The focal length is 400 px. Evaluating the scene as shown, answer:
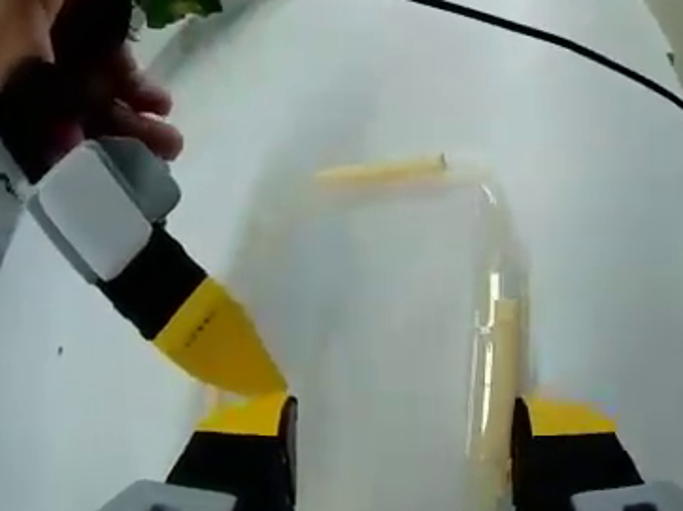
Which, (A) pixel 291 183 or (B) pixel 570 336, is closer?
(B) pixel 570 336

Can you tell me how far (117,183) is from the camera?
95 millimetres

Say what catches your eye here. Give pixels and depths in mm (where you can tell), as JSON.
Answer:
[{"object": "clear plastic container", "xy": [387, 361]}, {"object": "white table", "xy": [453, 97], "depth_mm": 257}, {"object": "black cable", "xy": [483, 17]}]

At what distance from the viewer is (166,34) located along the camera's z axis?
767 mm

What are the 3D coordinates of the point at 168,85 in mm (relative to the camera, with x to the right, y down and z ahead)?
(-287, -255, 554)

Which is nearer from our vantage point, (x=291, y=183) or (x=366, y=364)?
(x=366, y=364)

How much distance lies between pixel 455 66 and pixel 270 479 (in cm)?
29.0

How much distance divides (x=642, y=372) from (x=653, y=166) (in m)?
0.115

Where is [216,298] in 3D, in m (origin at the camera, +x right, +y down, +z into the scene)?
(-0.038, 0.013, 0.115)

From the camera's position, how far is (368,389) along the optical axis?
20.0cm

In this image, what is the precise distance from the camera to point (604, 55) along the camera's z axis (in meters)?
0.209

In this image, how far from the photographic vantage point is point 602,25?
0.220 metres

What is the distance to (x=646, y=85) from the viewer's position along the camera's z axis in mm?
184

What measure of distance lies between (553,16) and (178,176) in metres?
0.389

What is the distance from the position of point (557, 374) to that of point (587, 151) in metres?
0.128

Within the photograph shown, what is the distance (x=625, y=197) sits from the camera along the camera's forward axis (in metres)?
0.170

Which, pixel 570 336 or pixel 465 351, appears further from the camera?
pixel 465 351

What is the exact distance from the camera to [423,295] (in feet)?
0.679
